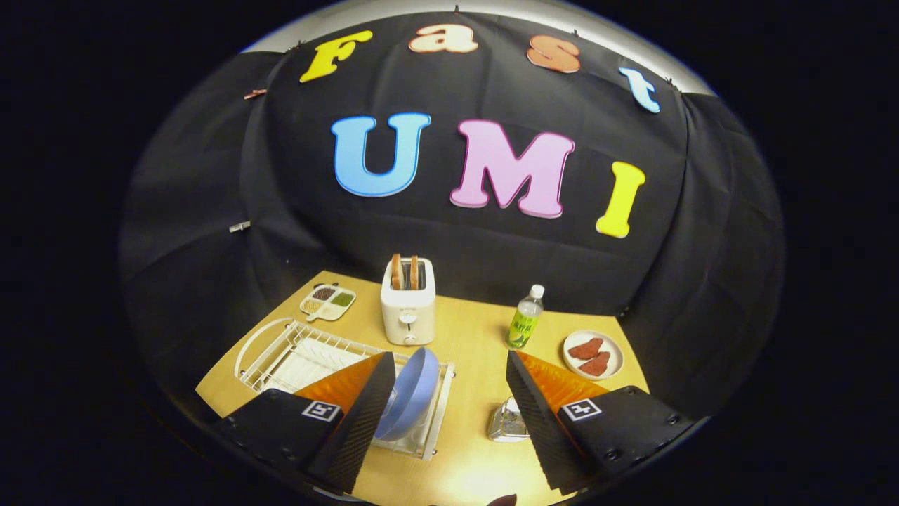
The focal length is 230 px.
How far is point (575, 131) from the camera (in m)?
0.534
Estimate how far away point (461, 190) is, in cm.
65.1
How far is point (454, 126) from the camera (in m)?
0.562
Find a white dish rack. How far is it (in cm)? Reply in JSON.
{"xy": [307, 352], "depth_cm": 42.6}
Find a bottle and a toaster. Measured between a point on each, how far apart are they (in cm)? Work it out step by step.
Bottle: at (529, 310), depth ≈ 48.5 cm
Toaster: at (407, 304), depth ≈ 45.9 cm
Offset across the image ≈ 26.3 cm
Depth offset = 48.5 - 45.9 = 2.6 cm
Straight-line distance = sqrt(offset across the image^2 + depth offset^2) = sqrt(26.3^2 + 2.6^2) = 26.4 cm
